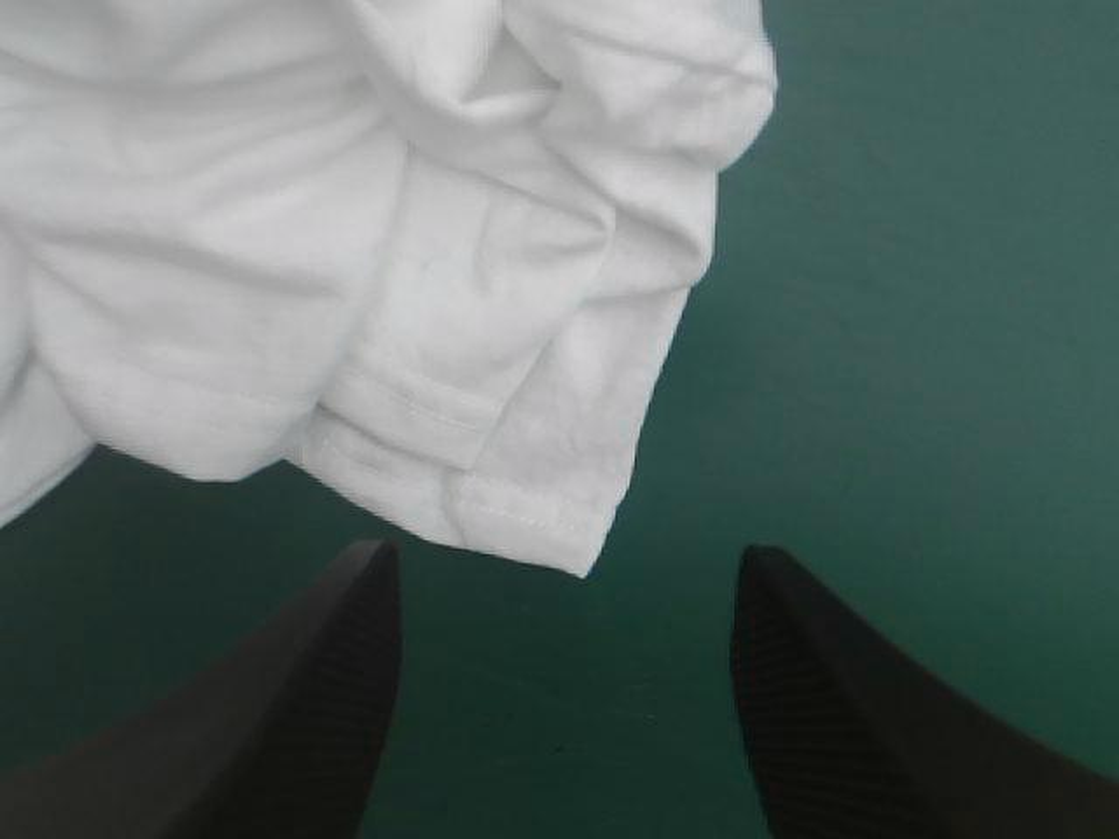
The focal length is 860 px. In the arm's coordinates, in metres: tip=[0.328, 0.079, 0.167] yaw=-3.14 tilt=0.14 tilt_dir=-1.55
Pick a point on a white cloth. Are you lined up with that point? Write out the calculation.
White cloth: at (382, 243)
Going straight down, the gripper lands at: (564, 435)
Gap right in the image ≈ -0.042 m
Gap up in the image ≈ 0.044 m
Image right, in the arm's axes = (cos(yaw), sin(yaw)) = (cos(-3.14), sin(-3.14)) = (-1.000, -0.002)
Image up, in the arm's axes = (-sin(yaw), cos(yaw)) = (0.002, -1.000)
Move = gap right × image right + gap up × image up = -0.042 × (-1.000, -0.002) + 0.044 × (0.002, -1.000) = (0.042, -0.044) m
New position = tip + move = (0.328, 0.079) + (0.042, -0.044) = (0.370, 0.035) m
Distance to move = √(0.042² + (-0.044)²) = 0.061 m
Lined up (within 0.02 m)? 0.061 ≥ 0.02, so no
